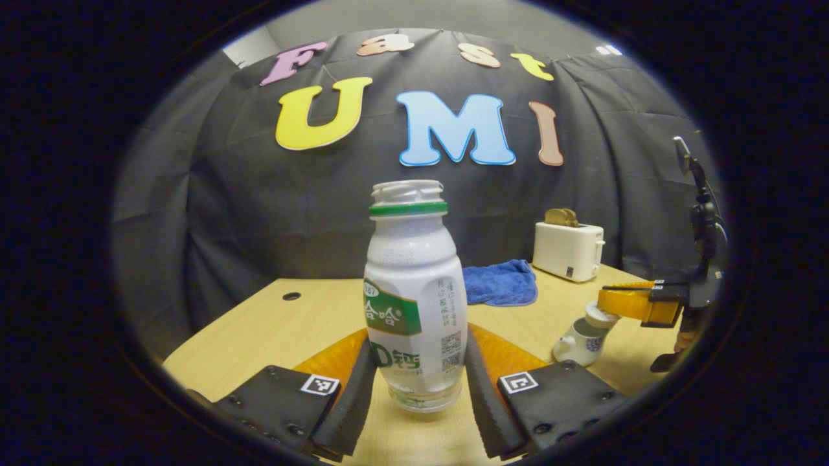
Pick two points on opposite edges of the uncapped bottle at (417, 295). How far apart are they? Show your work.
Actual size ≈ 5.2 cm
Edges: (364, 298), (466, 294)
Size in pixels = sqrt((466 - 364)^2 + (298 - 294)^2) = 102 px
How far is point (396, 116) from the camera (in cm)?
54.2
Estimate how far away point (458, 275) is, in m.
0.101
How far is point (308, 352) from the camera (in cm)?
26.8
